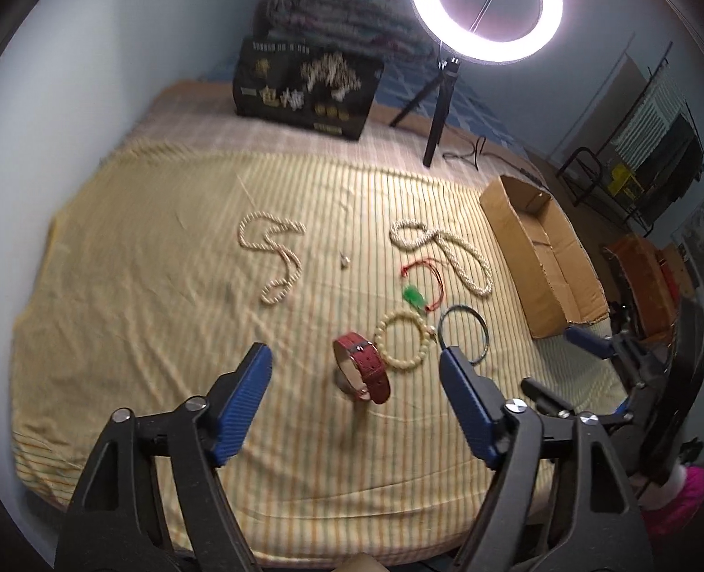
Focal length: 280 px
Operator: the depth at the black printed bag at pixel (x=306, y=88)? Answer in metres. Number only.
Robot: 0.353
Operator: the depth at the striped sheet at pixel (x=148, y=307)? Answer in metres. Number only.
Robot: 0.213
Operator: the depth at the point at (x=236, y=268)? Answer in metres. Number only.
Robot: 0.258
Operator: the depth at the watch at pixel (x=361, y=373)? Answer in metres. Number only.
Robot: 0.196
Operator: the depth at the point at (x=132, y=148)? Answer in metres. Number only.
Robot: 0.283
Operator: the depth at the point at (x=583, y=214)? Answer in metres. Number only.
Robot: 1.433
